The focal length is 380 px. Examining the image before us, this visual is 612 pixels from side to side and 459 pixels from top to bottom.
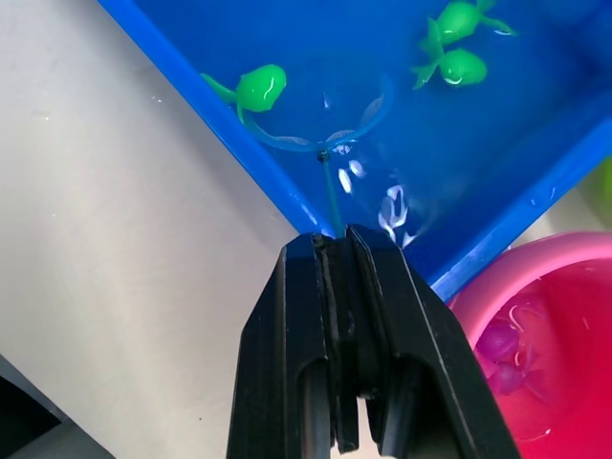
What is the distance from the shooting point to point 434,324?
60mm

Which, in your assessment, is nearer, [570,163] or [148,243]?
[570,163]

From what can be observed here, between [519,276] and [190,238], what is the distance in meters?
0.160

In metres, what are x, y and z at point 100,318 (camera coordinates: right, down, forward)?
(-0.114, 0.051, 0.206)

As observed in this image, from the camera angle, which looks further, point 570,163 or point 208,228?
point 208,228

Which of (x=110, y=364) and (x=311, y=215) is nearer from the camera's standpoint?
(x=311, y=215)

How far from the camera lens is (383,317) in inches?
2.38

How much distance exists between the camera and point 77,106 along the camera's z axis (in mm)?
215

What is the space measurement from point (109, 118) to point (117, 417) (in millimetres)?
167

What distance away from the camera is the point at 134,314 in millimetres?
206

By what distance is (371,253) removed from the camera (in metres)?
0.073

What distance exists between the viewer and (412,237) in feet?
0.627

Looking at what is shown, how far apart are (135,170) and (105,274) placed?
2.40 inches

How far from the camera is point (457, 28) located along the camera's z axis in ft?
0.639

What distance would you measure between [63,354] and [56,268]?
0.157ft

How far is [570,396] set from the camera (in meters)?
0.187

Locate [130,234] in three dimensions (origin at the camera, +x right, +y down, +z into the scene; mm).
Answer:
(-99, 5, 210)

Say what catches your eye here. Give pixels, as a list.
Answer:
- net [330,192]
